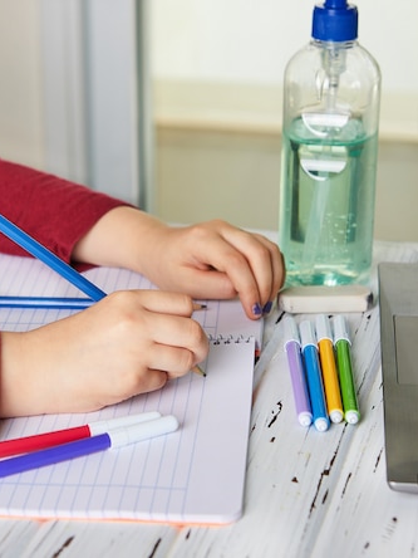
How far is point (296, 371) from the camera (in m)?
0.76
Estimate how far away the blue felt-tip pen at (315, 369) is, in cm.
75.1
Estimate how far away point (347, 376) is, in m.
0.76
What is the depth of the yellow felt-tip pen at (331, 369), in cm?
75.8
